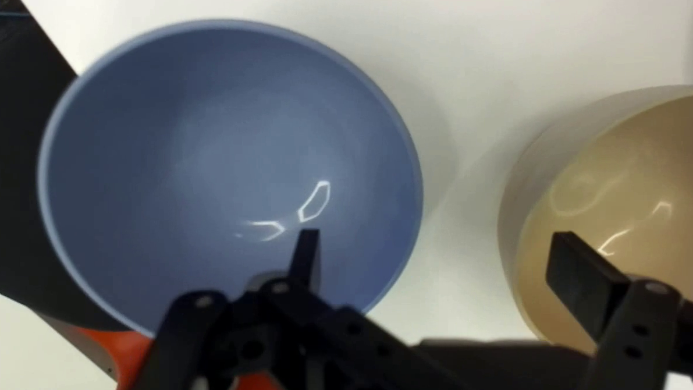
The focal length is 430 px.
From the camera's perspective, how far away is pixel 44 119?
1.673 ft

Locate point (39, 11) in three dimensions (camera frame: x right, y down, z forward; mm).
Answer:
(-146, -88, 208)

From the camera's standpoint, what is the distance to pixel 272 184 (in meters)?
0.25

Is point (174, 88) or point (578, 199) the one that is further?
point (578, 199)

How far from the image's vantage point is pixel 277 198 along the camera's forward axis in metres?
0.26

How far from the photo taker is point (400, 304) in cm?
29.6

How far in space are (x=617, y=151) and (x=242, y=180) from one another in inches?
8.45

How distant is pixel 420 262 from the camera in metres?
0.28

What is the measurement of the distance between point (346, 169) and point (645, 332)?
0.16 metres

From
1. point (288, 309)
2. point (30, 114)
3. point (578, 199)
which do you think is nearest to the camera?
point (288, 309)

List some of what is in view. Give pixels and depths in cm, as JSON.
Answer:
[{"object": "blue bowl", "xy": [216, 151], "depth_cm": 23.5}, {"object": "beige bowl", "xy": [651, 174], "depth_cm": 24.3}]

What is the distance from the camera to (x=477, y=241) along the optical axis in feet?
0.92

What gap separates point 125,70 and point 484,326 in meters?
0.28

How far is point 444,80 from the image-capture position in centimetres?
23.5

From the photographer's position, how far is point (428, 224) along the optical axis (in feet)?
0.89

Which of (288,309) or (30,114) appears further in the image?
(30,114)

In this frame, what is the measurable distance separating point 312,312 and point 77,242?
0.13 meters

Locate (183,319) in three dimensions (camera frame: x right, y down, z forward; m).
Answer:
(-0.038, 0.029, 0.101)
